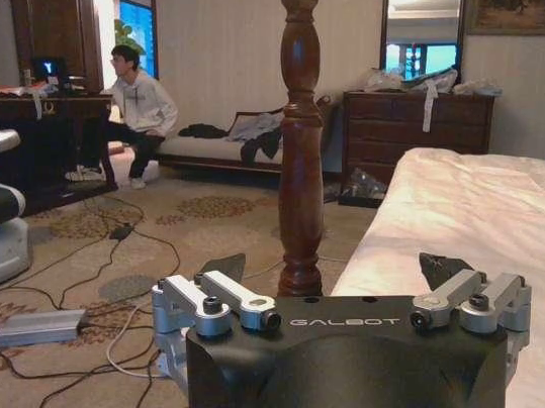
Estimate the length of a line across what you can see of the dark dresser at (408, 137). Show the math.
Physical size: about 114.7 cm
Edge pixels: (344, 137), (488, 137)
Apparent size = 488 - 344 = 144 px
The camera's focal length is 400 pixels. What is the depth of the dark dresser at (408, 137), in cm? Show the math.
Distance = focal length * physical size / apparent size = 400 * 114.7 / 144 = 318.6 cm
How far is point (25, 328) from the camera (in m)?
1.40
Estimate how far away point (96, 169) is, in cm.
343.0
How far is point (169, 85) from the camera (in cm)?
433.9
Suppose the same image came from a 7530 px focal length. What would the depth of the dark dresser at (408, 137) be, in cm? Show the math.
Distance = focal length * physical size / apparent size = 7530 * 114.7 / 144 = 5997.9 cm
